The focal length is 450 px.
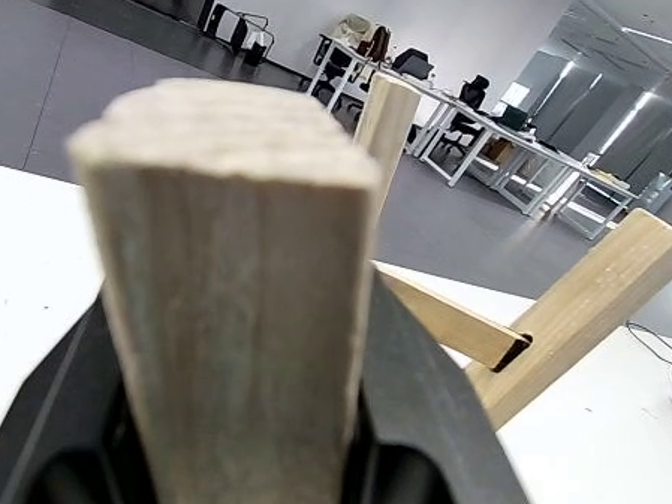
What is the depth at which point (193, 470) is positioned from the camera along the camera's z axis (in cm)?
5.9

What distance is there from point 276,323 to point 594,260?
0.231 metres

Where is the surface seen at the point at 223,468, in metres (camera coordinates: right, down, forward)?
(-0.015, 0.029, 0.060)

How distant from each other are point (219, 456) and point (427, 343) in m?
0.032

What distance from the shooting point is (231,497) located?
6.3cm

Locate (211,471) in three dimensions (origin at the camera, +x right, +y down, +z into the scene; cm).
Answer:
(-1.7, 2.9, 6.0)

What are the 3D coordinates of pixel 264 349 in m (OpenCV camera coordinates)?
(-0.008, 0.011, 0.052)

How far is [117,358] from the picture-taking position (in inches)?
2.36

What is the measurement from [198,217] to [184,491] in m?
0.041

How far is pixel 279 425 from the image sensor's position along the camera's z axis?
0.057m

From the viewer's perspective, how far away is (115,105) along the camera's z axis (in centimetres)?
5.0

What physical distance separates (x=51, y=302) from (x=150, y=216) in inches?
12.40

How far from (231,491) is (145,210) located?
0.042 meters

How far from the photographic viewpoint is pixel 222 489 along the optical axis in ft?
0.203

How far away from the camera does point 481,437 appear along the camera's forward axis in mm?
57

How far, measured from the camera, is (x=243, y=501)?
0.208 feet

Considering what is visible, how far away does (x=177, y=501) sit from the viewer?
6.2 cm

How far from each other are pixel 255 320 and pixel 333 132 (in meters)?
0.024
